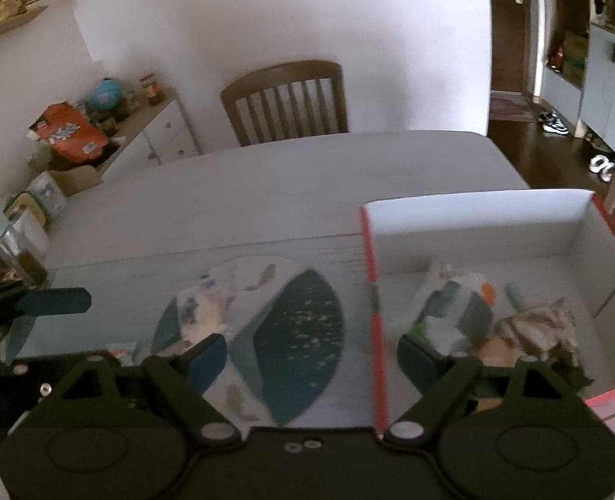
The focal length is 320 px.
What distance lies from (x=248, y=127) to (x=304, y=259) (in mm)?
957

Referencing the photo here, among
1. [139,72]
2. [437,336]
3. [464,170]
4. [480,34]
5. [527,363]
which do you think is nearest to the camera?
[527,363]

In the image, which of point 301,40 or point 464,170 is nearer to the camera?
point 464,170

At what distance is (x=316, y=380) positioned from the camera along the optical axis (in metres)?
0.304

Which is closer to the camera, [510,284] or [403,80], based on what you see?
[510,284]

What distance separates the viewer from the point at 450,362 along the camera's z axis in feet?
0.297

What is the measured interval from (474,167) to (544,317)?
1.077 feet

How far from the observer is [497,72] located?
7.311 ft

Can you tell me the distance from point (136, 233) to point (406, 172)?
1.658 ft

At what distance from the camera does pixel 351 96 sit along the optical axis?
3.873ft

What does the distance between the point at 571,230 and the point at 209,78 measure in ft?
4.304

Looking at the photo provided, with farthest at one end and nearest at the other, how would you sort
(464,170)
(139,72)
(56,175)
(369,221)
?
1. (139,72)
2. (56,175)
3. (464,170)
4. (369,221)

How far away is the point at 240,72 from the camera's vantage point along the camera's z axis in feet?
3.690

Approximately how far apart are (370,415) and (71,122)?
967 mm

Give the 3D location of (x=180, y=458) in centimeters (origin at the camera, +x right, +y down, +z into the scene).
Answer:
(-2.3, 3.6, 4.4)

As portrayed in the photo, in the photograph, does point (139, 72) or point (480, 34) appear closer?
point (480, 34)

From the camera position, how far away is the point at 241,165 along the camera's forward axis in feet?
2.060

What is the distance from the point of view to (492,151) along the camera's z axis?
1.671ft

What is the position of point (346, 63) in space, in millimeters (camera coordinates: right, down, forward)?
(147, -719, 1079)

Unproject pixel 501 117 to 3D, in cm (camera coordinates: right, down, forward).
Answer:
(153.3, -108.1, 205.7)

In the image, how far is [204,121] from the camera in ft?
4.236

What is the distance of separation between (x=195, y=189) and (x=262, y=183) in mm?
151

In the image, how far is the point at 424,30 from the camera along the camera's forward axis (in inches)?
36.61
